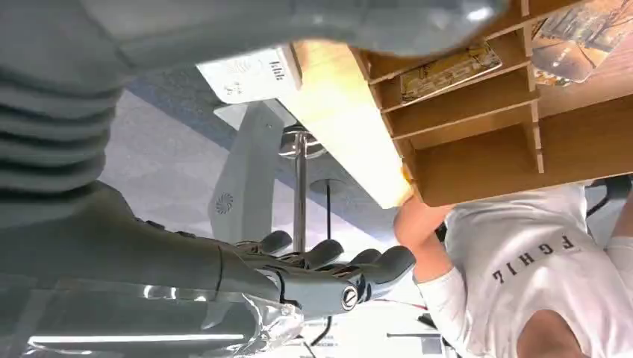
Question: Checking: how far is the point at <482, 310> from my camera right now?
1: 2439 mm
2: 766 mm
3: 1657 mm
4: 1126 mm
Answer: 2

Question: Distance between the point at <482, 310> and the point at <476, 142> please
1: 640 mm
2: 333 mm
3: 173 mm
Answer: 1

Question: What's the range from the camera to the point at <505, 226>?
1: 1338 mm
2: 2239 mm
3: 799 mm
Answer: 3

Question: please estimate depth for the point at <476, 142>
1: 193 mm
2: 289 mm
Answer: 2

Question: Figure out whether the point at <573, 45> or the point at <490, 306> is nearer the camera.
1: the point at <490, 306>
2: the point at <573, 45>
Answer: 2

